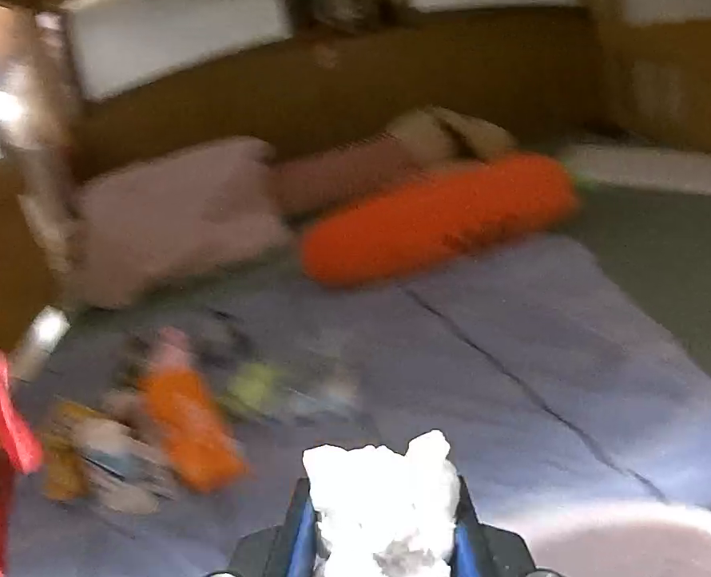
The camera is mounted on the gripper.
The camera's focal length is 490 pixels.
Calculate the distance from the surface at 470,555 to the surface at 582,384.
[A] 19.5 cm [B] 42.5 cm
[B] 42.5 cm

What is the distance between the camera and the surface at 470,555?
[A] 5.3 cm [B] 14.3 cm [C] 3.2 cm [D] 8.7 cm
[D] 8.7 cm

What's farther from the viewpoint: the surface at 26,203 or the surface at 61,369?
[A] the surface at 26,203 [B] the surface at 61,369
[A] the surface at 26,203

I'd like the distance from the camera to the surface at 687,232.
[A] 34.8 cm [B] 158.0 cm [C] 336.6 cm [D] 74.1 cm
[D] 74.1 cm

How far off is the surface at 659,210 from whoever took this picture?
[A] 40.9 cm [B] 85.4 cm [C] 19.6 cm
[B] 85.4 cm

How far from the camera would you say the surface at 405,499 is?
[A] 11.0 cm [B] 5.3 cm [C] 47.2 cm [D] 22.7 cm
[A] 11.0 cm

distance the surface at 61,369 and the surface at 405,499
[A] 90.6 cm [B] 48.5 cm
[A] 90.6 cm

